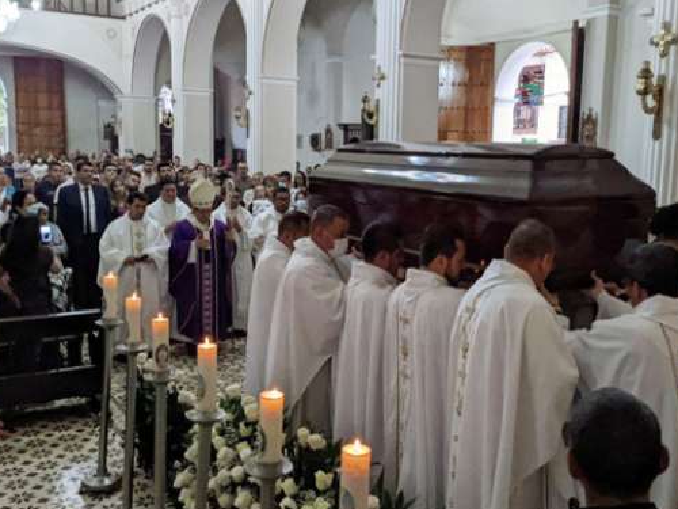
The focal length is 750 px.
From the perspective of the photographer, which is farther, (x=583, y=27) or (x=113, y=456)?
(x=583, y=27)

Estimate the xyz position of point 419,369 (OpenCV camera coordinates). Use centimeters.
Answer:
(35, 50, 320)

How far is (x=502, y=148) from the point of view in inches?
136

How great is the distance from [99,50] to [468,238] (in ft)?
64.0

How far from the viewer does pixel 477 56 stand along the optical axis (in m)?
17.2

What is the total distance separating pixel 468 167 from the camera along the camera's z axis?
347 centimetres

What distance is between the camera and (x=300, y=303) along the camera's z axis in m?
3.88

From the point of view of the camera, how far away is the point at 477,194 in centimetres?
322

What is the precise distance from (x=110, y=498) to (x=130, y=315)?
140cm

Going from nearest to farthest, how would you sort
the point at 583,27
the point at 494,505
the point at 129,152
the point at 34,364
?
the point at 494,505, the point at 34,364, the point at 583,27, the point at 129,152

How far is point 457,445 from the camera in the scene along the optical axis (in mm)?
2781

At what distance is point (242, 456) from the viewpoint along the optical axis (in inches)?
125

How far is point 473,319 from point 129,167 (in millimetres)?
10617

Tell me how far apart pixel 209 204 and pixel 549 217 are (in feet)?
14.3

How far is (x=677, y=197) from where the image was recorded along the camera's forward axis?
19.1 feet

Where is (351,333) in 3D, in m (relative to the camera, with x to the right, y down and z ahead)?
(0.06, 0.39, 3.69)

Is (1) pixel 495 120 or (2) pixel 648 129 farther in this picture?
(1) pixel 495 120

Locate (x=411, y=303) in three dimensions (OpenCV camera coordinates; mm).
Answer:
(315, 211, 3219)

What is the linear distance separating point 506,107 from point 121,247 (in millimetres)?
12588

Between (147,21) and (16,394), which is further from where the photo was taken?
(147,21)

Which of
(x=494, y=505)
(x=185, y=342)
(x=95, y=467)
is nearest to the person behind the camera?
(x=494, y=505)

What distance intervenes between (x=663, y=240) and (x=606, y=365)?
118 centimetres

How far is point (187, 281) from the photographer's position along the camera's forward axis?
6974mm
